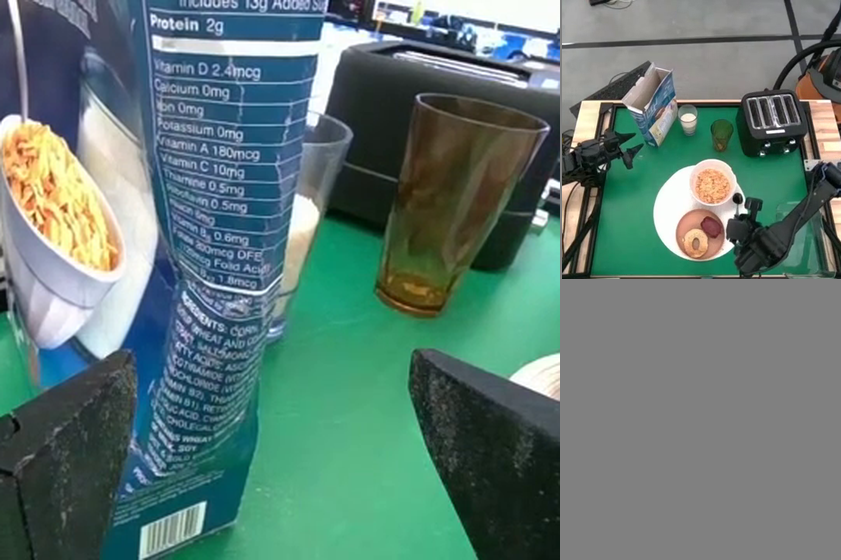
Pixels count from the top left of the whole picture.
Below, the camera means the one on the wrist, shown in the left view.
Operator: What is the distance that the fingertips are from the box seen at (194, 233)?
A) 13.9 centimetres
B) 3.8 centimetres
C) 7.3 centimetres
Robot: B
